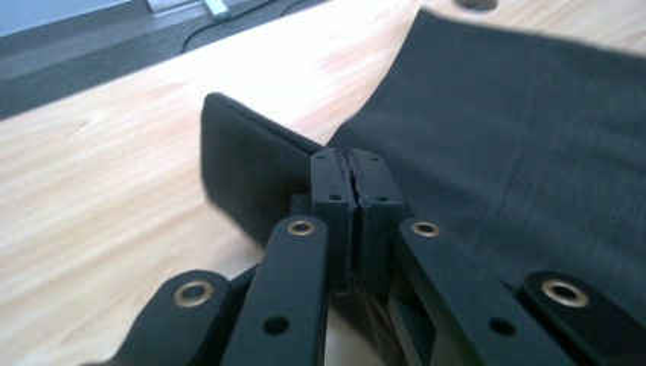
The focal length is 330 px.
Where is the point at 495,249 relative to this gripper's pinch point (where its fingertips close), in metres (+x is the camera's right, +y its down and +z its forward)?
(0.101, 0.040, 0.100)

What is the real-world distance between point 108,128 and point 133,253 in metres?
0.118

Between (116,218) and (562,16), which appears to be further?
(562,16)

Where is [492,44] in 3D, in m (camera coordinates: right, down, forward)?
(0.161, -0.132, 0.312)

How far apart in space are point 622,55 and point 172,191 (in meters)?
0.402

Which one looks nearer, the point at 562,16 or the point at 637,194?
the point at 637,194

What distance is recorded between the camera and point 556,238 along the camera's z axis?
8.39 inches

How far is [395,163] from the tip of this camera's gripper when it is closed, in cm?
14.1

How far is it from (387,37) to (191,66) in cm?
19.0

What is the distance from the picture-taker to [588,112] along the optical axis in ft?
0.873

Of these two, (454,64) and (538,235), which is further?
(454,64)

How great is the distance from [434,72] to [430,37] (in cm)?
5.0

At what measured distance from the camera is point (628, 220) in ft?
0.711

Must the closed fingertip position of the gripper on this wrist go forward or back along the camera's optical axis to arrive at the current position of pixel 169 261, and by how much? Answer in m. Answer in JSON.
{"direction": "forward", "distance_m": 0.097}

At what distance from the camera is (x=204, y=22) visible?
1462mm

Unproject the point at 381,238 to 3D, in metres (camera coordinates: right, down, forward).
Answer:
(0.015, 0.014, 0.086)

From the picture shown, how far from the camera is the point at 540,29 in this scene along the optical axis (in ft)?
1.066

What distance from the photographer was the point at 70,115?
27.6 centimetres

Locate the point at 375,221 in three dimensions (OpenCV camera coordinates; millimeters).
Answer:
(13, 10, 85)

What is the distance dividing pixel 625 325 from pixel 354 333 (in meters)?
0.150

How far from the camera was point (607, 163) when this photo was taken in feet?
0.786

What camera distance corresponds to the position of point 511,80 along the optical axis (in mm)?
287

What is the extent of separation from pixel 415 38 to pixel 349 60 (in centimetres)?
7.2

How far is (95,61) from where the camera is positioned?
133.8 centimetres

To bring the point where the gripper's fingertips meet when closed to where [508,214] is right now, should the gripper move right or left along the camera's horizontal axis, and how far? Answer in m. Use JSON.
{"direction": "right", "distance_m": 0.115}
